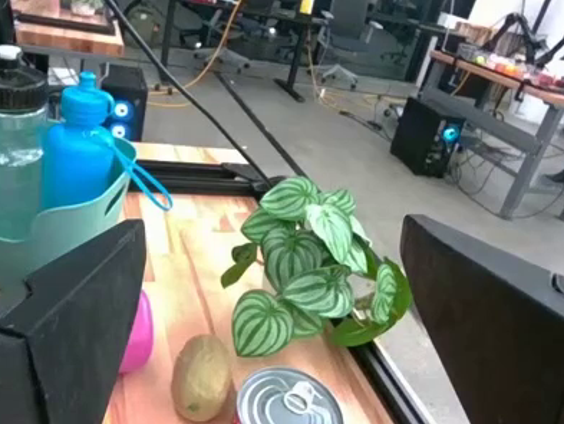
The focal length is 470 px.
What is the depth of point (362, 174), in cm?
318.3
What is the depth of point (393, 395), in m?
0.421
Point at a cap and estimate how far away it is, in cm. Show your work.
Location: (88, 102)
Edge pixels: (69, 87), (102, 121)
Size in pixels = √((102 - 69)² + (121 - 87)²) = 47 px
Real size ≈ 4.6 cm
Distance = focal length · real size / size in pixels = 470 · 4.6 / 47 = 46.0 cm
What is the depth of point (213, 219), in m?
0.666
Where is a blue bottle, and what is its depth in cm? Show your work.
Location: (78, 151)
Edge pixels: (46, 140), (111, 140)
Size in pixels = 111 - 46 = 65 px
Real size ≈ 6.2 cm
Distance = focal length · real size / size in pixels = 470 · 6.2 / 65 = 44.8 cm
